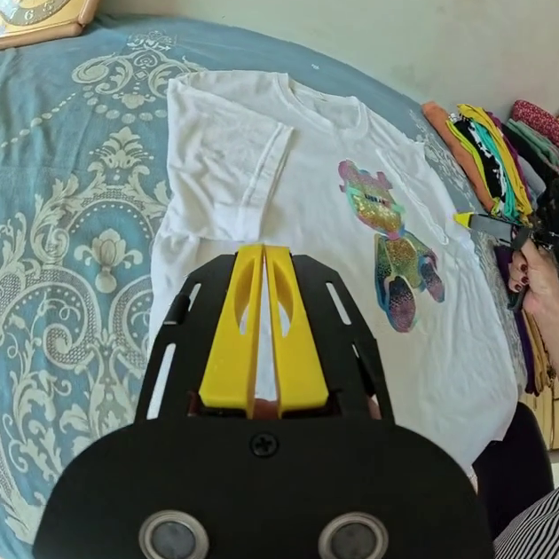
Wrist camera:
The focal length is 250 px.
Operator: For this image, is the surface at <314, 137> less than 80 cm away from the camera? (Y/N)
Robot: Y
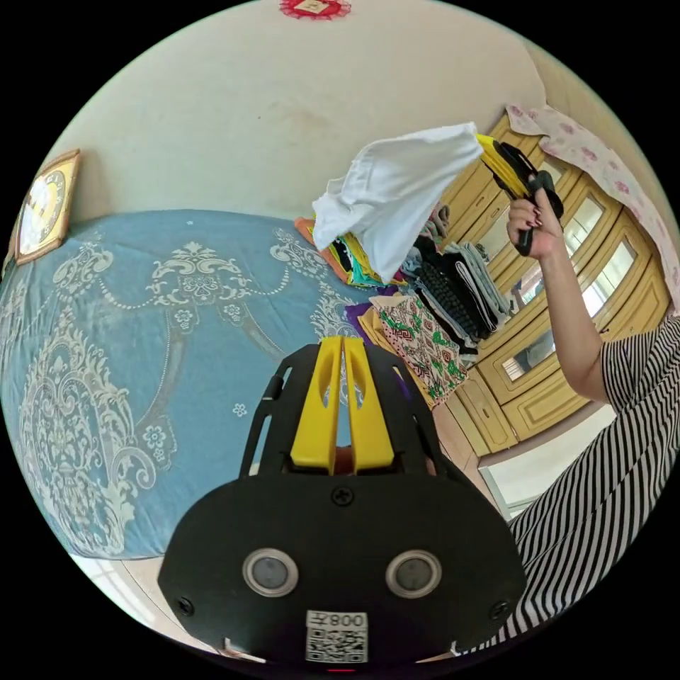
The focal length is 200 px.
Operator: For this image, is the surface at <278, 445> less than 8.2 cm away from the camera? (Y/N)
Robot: Y
